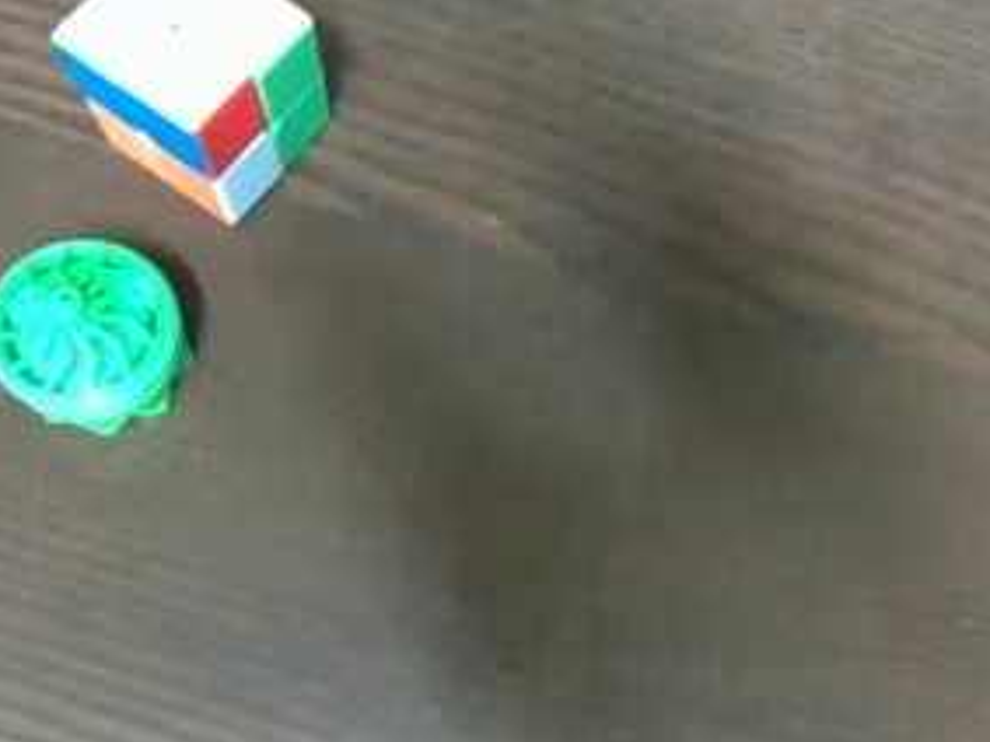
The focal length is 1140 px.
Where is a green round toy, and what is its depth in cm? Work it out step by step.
Position in the image: (85, 337)
Edges: (43, 416), (132, 253)
Size in the image = sqrt((132 - 43)^2 + (416 - 253)^2) = 186 px
Physical size: about 5.2 cm
Depth = focal length * physical size / size in the image = 1140 * 5.2 / 186 = 31.9 cm
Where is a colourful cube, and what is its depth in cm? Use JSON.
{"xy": [183, 47], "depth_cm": 30.6}
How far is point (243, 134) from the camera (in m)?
0.321
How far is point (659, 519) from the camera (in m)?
0.345
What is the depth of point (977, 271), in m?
0.377
